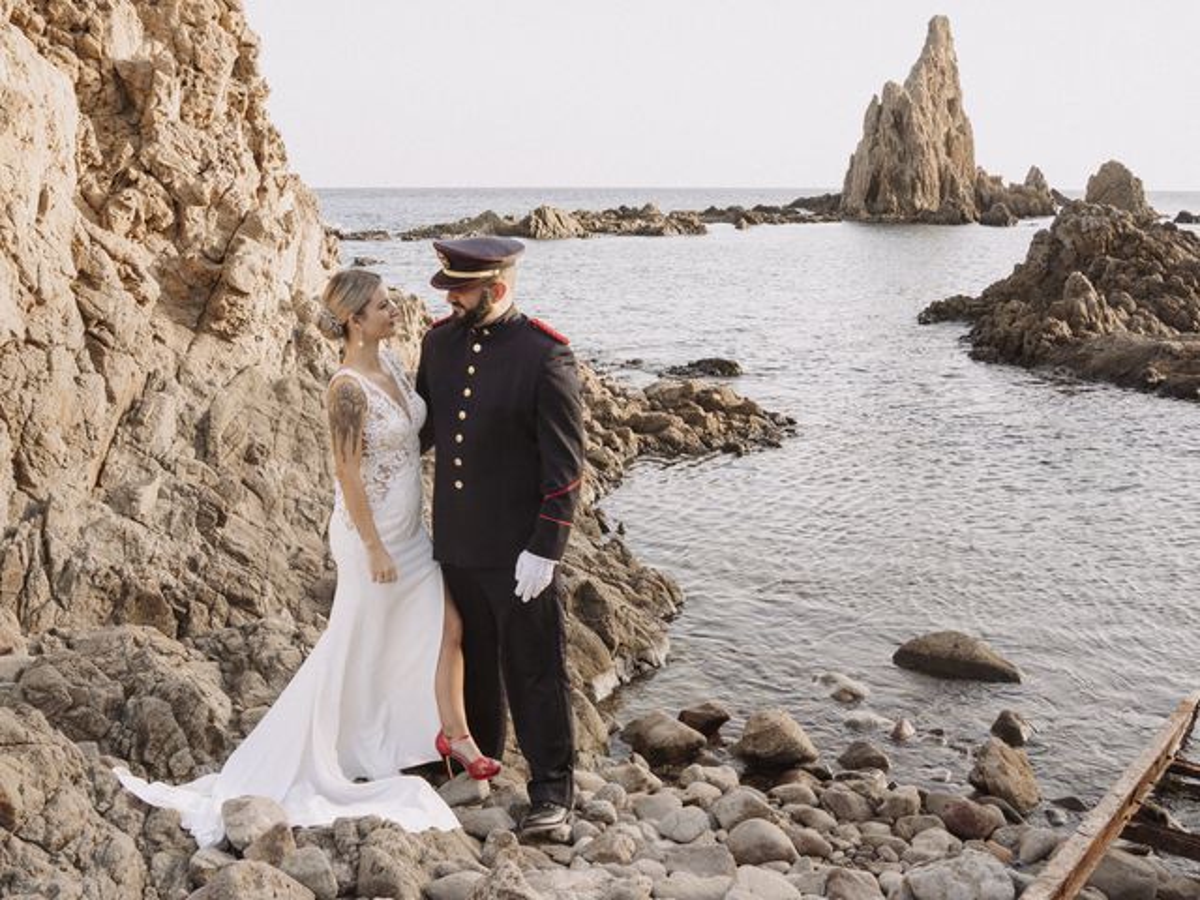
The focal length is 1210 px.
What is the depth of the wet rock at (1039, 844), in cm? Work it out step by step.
Endpoints: (1018, 838), (1064, 838)
Actual span ≈ 29.7 cm
Apparent span = 1064 - 1018 = 46 px
Distance = focal length · actual span / apparent span = 1210 · 29.7 / 46 = 781.2 cm
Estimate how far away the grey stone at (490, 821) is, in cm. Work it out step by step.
Endpoints: (461, 824), (515, 821)
Actual span ≈ 26.0 cm
Apparent span = √((515 - 461)² + (824 - 821)²) = 54 px
Distance = focal length · actual span / apparent span = 1210 · 26.0 / 54 = 582.6 cm
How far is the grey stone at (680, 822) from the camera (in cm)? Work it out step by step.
Endpoints: (657, 824), (710, 824)
Actual span ≈ 30.4 cm
Apparent span = 710 - 657 = 53 px
Distance = focal length · actual span / apparent span = 1210 · 30.4 / 53 = 694.0 cm
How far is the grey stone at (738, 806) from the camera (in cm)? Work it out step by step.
Endpoints: (712, 814), (768, 802)
Actual span ≈ 34.8 cm
Apparent span = √((768 - 712)² + (814 - 802)²) = 57 px
Distance = focal length · actual span / apparent span = 1210 · 34.8 / 57 = 738.7 cm
